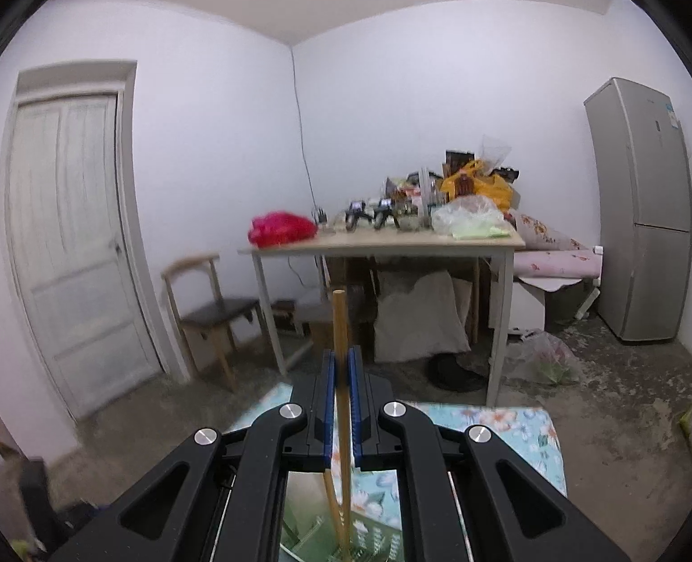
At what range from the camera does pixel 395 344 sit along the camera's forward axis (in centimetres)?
144.9

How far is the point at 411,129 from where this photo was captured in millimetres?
1920

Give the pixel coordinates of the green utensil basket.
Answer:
(317, 545)

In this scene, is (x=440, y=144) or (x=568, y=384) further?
(x=440, y=144)

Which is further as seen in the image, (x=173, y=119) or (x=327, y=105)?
(x=327, y=105)

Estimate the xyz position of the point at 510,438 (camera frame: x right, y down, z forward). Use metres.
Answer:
(0.256, 0.239, 0.317)

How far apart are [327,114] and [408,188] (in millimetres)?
1183

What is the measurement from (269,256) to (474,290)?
1.14 metres

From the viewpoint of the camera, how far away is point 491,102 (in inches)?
60.95

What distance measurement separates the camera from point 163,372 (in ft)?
4.97

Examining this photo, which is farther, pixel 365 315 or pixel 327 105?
pixel 327 105

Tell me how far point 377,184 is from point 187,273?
1.59 m

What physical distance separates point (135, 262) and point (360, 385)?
1769 millimetres

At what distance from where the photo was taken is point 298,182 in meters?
2.39

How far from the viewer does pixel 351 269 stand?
1.95 meters

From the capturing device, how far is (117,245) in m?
1.25

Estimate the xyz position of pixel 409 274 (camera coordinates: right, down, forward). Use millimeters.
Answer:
(386, -42, 1644)

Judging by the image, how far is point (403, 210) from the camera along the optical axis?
1.26m
